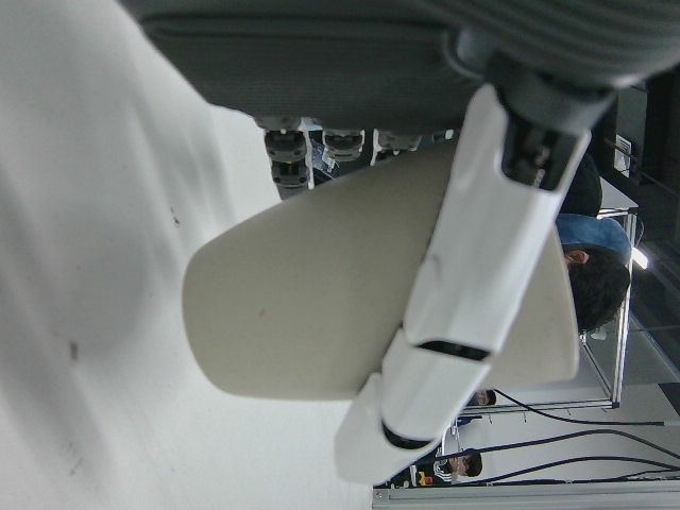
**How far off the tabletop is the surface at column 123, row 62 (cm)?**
0.0 cm.

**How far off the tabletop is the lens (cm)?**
11.8 cm.

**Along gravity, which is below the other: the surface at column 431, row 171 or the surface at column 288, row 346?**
The surface at column 288, row 346.

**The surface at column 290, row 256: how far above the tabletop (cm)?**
8.6 cm.

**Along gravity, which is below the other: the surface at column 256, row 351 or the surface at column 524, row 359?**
The surface at column 256, row 351.

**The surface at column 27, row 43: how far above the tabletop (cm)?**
0.0 cm.

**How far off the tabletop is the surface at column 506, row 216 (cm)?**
13.0 cm.

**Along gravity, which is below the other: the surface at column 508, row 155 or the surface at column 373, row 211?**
The surface at column 373, row 211.

